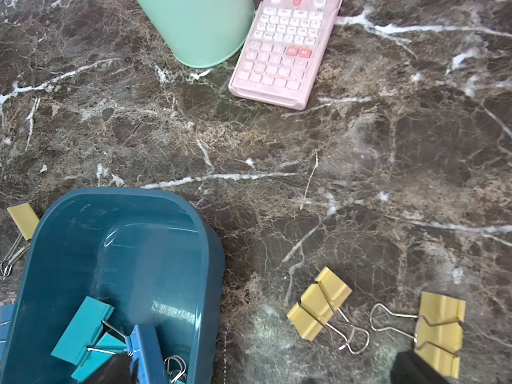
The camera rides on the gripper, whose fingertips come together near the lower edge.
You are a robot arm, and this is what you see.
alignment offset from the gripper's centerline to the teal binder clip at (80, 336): Left by 16.0 centimetres, down by 11.0 centimetres.
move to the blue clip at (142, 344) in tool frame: Left by 9.8 centimetres, down by 10.2 centimetres, forward by 9.3 centimetres.
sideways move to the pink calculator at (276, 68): Right by 1.4 centimetres.
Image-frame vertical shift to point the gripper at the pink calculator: Up.
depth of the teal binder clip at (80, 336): 24.1 centimetres.
